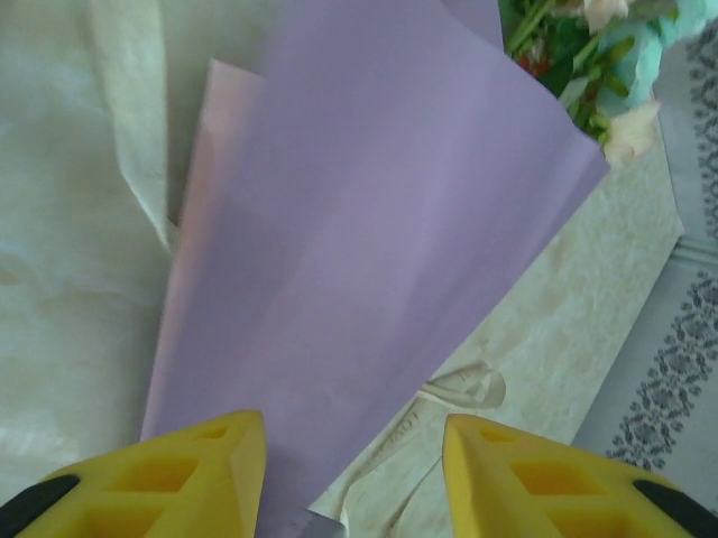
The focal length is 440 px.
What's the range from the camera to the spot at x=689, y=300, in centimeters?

approximately 69.2 centimeters

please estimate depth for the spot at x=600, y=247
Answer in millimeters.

approximately 519 millimeters

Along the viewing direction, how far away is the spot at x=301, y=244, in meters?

approximately 0.231 meters

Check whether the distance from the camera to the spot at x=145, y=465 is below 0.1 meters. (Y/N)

Y

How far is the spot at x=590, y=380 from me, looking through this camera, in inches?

approximately 25.2 inches

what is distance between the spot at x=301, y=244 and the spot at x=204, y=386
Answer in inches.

approximately 3.5 inches

